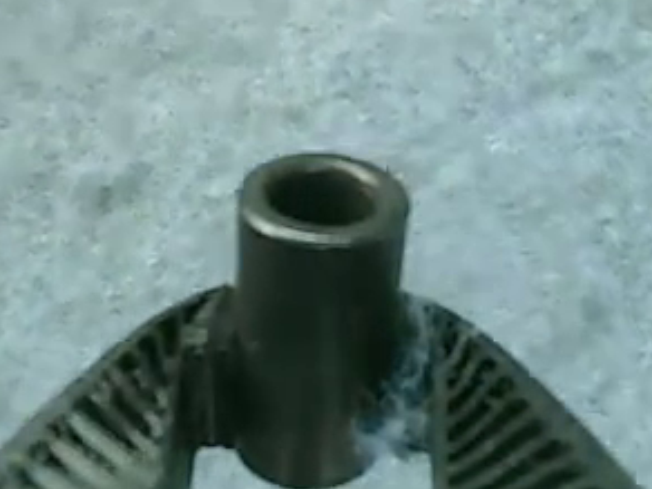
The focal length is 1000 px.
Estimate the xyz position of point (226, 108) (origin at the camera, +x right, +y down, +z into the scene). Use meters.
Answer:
(-0.021, -0.029, 0.212)

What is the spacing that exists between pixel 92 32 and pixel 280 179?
130 mm

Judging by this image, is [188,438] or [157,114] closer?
[188,438]

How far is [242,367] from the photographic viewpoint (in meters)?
0.12

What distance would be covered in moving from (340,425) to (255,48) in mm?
117

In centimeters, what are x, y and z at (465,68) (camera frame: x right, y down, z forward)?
(2.8, -3.5, 19.6)

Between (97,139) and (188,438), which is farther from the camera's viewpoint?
(97,139)

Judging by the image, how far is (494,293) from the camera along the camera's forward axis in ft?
0.61

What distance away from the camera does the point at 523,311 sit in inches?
7.28

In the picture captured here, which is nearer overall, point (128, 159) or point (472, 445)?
point (472, 445)

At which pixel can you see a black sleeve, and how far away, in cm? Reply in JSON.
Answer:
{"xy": [320, 295], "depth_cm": 10.6}

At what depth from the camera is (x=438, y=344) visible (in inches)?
4.62

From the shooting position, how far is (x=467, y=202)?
0.628 feet

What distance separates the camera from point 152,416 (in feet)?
0.34

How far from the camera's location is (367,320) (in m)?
0.11

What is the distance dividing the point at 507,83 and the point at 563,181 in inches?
0.89

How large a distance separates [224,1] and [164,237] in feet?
0.17

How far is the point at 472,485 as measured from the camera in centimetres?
9.7
